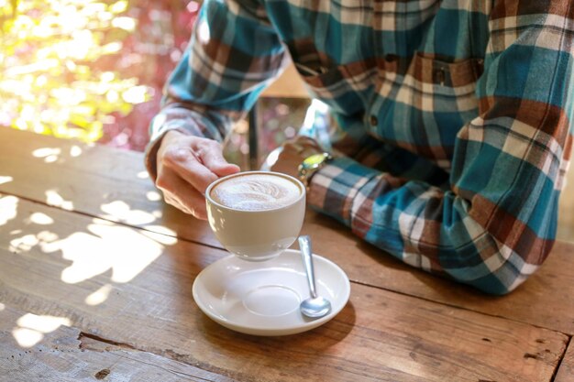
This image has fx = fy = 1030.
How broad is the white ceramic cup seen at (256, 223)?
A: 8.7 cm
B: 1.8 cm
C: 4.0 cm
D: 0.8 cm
A
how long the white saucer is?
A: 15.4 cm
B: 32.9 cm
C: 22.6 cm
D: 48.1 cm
A
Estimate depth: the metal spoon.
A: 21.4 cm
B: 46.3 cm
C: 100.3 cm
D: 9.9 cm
C
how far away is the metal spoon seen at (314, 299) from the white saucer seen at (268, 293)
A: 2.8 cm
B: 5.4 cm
B
